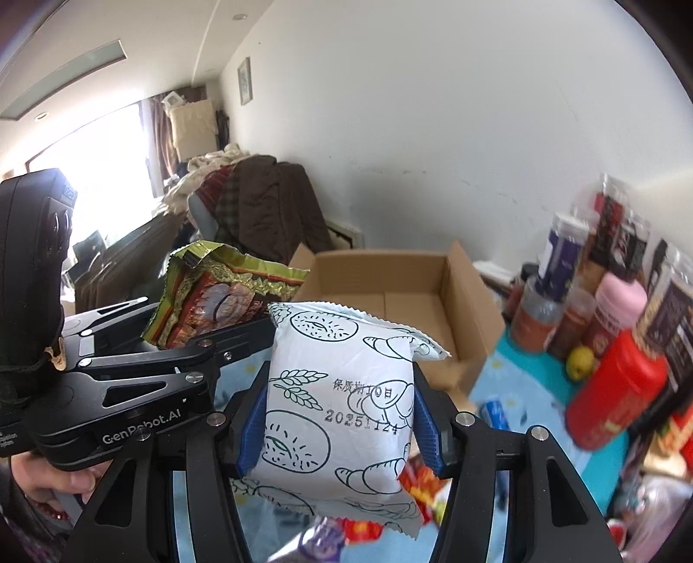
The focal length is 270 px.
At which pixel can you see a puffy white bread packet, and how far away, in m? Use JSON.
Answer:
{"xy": [342, 407], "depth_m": 0.082}

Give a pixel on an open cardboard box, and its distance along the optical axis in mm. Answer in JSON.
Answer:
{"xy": [407, 299], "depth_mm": 481}

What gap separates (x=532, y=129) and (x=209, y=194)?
0.92m

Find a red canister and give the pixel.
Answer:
(615, 390)

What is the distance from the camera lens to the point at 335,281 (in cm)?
49.2

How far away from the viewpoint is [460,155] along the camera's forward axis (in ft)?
1.76

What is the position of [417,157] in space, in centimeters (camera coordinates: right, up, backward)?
(21.1, 38.3, -65.1)

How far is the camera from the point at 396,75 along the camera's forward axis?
0.56m

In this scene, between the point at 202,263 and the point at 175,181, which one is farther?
the point at 175,181

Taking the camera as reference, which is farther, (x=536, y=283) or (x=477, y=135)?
(x=477, y=135)

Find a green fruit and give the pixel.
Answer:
(581, 362)

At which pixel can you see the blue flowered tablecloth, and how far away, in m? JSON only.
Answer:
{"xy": [529, 390], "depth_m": 0.299}

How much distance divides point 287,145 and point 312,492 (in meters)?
1.53

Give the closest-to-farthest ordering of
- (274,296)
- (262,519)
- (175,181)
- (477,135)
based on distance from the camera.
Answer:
(274,296) < (262,519) < (477,135) < (175,181)

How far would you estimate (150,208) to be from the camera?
2.59 meters

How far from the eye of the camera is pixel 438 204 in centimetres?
66.0

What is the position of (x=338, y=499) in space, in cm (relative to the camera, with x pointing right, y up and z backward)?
(-0.1, -7.0, -7.3)

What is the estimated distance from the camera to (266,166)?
83.8 centimetres

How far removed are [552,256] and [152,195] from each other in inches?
152.48

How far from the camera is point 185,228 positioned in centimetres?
157.4

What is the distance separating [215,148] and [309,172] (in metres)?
1.99

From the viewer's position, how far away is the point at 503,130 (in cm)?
41.1
